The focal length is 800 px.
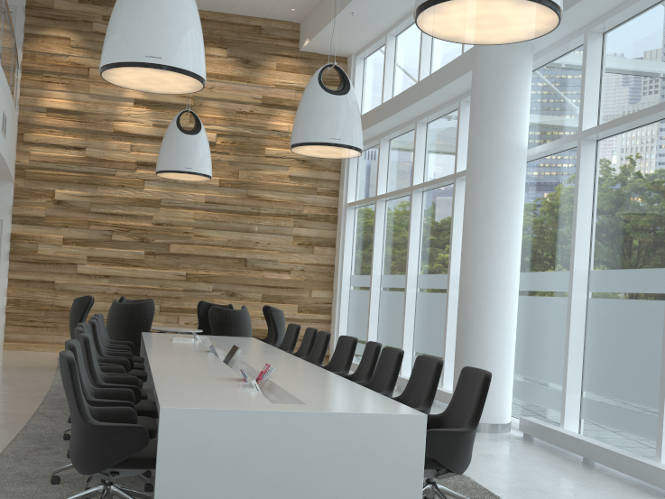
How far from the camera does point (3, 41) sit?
11.3 metres

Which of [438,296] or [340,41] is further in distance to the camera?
[340,41]

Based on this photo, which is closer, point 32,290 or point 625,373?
point 625,373

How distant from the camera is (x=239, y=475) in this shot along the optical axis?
4253mm

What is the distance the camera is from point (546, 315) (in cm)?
890

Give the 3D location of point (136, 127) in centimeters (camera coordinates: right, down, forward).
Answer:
(-371, -230, 1523)

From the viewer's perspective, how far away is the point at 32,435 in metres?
6.82

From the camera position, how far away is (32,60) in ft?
49.0

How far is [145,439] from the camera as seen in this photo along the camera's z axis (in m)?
4.27

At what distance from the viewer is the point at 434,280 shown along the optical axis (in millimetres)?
12097

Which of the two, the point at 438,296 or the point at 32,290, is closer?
the point at 438,296

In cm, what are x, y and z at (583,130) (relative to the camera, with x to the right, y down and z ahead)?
(254, -120, 821)

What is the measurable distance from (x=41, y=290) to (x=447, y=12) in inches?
467

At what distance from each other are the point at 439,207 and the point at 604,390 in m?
4.98

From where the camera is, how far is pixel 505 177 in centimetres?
877

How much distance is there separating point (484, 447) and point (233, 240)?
8795mm

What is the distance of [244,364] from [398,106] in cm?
666

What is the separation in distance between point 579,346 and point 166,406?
16.9ft

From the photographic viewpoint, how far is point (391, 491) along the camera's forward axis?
176 inches

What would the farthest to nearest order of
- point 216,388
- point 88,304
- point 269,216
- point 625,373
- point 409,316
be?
1. point 269,216
2. point 409,316
3. point 88,304
4. point 625,373
5. point 216,388

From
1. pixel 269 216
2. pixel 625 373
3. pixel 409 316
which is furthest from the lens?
pixel 269 216

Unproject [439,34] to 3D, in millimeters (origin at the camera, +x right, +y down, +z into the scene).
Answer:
(684, -1366, 5194)

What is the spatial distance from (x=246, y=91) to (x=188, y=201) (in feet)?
8.00
